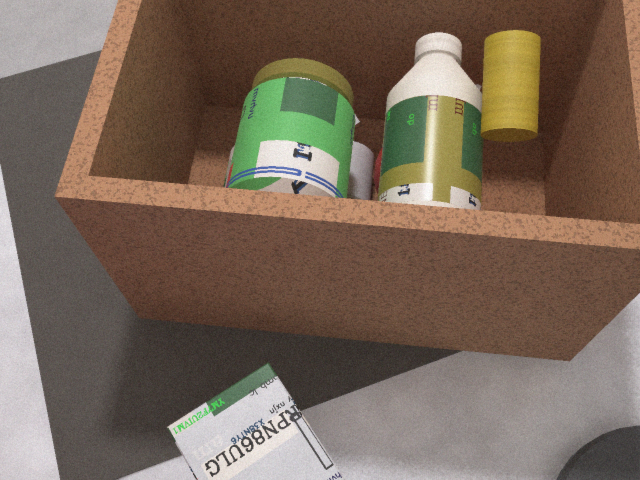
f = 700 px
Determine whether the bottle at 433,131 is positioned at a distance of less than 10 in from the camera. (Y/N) N
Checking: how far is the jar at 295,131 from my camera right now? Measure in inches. ~15.5 in
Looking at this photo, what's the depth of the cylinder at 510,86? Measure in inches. ~15.7 in
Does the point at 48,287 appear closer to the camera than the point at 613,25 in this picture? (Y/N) N
